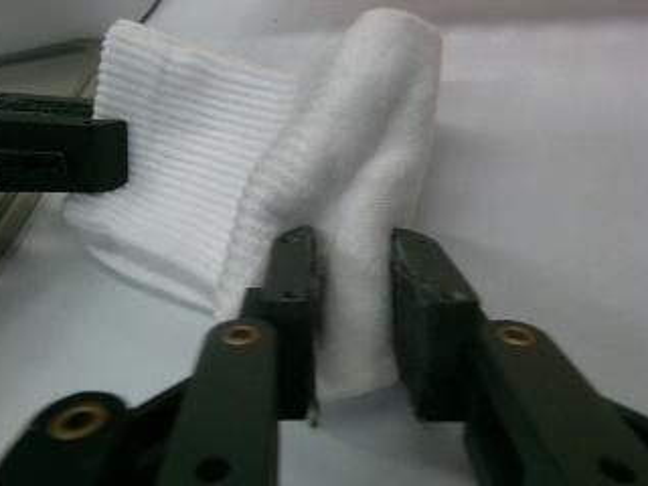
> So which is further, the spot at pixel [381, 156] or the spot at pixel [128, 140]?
spot at pixel [128, 140]
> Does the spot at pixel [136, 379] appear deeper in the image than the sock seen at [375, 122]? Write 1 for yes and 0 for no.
1
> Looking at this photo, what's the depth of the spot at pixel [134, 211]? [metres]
0.148
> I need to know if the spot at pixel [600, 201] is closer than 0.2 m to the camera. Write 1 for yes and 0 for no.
1
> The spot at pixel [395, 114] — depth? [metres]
0.099
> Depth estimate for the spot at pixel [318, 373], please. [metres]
0.091
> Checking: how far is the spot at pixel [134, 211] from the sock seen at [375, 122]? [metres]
0.092
